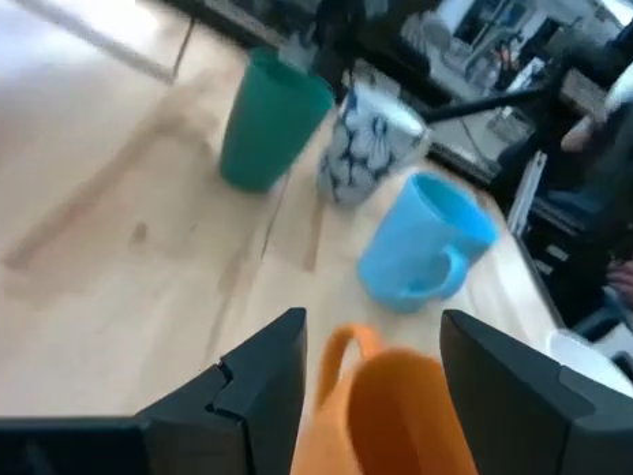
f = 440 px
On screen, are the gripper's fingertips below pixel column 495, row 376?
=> No.
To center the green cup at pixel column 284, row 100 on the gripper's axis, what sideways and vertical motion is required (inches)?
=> The alignment correction needed for the green cup at pixel column 284, row 100 in the gripper's own frame is 2.0 in left and 1.9 in up.
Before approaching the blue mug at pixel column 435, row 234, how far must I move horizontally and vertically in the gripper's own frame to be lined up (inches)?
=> The alignment correction needed for the blue mug at pixel column 435, row 234 in the gripper frame is 2.6 in right and 1.9 in down.
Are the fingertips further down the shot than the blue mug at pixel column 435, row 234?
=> Yes.
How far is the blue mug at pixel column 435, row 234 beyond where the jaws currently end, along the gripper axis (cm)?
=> That'd be 22.5 cm.
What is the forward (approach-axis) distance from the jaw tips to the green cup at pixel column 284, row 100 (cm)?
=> It's 27.2 cm.
